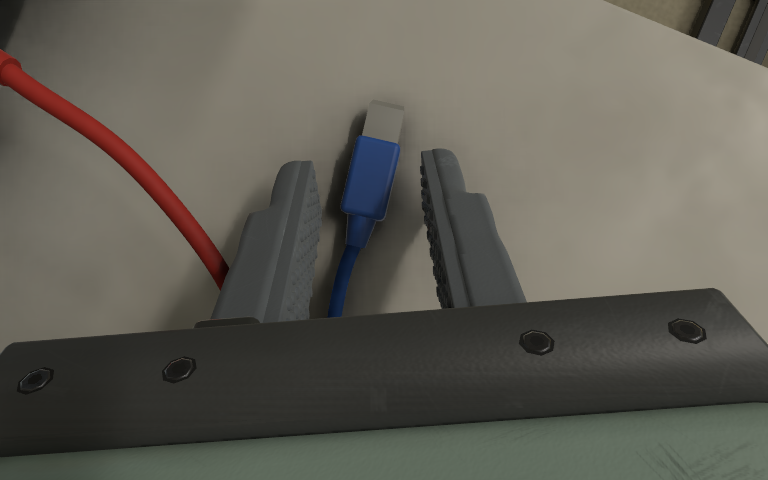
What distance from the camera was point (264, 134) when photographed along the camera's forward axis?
0.589 ft

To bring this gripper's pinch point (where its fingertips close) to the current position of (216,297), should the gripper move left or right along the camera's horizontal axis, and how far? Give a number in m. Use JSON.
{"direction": "left", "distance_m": 0.054}

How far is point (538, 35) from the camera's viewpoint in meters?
0.178

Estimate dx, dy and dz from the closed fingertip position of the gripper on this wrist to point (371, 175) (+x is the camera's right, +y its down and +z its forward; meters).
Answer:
(0.001, -0.003, 0.003)

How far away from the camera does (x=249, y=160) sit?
180mm

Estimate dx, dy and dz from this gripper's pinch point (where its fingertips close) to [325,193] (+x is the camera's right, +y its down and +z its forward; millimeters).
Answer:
(-16, 2, 16)

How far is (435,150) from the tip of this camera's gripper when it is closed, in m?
0.024

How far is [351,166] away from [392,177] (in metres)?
0.014

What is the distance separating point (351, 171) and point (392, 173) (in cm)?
1.3

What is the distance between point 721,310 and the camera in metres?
0.073

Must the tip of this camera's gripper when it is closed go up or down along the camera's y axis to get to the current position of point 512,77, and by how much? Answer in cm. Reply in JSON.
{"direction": "up", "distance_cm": 3.8}

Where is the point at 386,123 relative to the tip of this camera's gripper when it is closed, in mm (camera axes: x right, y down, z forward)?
(5, -20, 5)

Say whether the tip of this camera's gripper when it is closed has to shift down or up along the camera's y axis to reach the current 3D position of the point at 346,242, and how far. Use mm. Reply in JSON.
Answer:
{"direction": "down", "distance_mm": 19}

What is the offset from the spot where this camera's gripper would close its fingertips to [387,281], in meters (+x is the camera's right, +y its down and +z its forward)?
(0.006, 0.033, 0.016)

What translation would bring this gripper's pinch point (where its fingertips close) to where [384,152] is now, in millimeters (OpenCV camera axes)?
(5, -10, 3)

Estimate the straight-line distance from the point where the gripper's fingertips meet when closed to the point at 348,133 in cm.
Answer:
2.6

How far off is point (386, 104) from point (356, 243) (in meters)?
0.047

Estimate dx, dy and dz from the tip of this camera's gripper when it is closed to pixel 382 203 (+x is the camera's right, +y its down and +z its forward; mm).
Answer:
(4, 6, 3)

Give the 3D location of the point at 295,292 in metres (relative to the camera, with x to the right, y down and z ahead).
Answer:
(-0.019, 0.011, 0.112)

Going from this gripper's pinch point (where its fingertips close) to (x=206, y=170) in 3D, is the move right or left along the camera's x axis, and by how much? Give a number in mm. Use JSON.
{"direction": "left", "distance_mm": 58}
